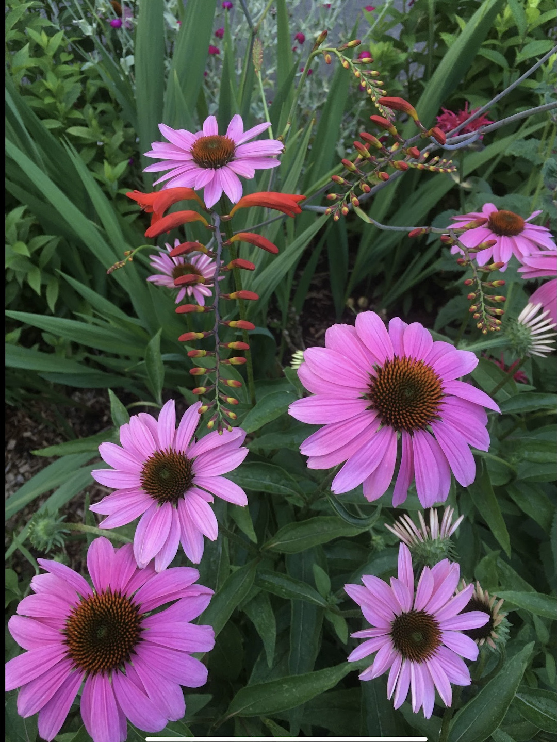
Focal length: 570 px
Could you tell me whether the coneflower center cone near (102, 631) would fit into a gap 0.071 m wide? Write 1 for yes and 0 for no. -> 1
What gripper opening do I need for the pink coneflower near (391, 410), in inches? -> Close to 3.9 in.
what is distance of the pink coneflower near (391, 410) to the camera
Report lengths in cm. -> Roughly 27.1 cm from the viewpoint.
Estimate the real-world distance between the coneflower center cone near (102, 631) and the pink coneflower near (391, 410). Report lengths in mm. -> 170 mm
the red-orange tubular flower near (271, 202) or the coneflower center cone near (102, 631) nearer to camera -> I'd say the coneflower center cone.
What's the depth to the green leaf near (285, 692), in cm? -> Maybe 30.7 cm.
